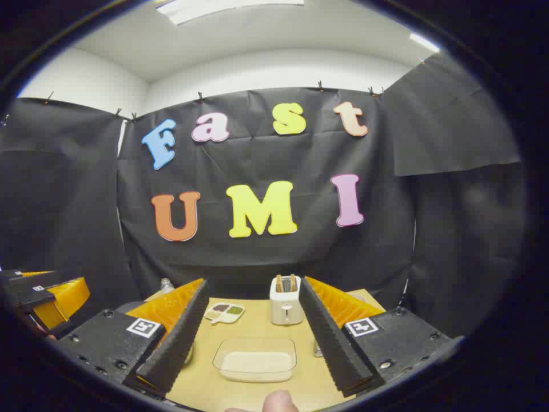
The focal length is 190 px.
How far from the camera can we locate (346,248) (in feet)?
3.067

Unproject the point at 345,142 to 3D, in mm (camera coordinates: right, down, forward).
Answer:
(445, -438, 1017)

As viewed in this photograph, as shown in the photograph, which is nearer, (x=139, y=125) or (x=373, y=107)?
(x=139, y=125)

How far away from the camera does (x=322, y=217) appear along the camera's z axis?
0.955 m

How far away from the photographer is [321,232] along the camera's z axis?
944 millimetres

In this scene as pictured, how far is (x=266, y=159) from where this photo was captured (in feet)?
3.271

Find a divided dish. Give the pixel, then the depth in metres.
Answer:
(225, 312), 0.654 metres

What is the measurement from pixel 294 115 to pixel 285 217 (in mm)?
724

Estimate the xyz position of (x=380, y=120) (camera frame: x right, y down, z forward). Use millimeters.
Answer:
(779, -684, 1016)

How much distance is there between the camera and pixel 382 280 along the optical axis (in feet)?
2.963

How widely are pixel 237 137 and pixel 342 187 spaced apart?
67.9cm

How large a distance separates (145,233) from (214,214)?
452 mm

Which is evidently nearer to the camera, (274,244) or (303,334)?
(303,334)

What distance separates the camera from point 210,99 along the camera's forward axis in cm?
98.7

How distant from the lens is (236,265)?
0.909 m

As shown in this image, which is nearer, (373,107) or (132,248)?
(132,248)

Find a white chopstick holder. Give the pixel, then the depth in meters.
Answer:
(285, 306), 0.550 meters

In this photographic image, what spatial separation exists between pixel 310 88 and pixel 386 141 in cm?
66.8

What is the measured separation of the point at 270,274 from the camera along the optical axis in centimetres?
91.0
